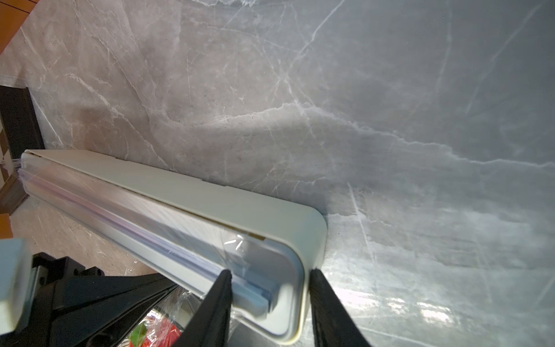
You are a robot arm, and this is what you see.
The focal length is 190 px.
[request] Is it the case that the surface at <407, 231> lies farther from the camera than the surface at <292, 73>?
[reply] No
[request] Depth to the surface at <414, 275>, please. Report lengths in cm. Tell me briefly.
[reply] 12.3 cm.
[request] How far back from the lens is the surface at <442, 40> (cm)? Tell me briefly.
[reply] 10.7 cm from the camera.
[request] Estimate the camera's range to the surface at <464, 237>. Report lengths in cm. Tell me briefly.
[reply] Somewhere near 11.0 cm.
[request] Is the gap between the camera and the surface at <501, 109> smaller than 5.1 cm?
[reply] No
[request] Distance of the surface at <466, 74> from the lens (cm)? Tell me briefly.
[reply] 10.4 cm from the camera.
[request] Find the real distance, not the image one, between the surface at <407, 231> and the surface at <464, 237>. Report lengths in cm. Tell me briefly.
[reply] Close to 2.7 cm.
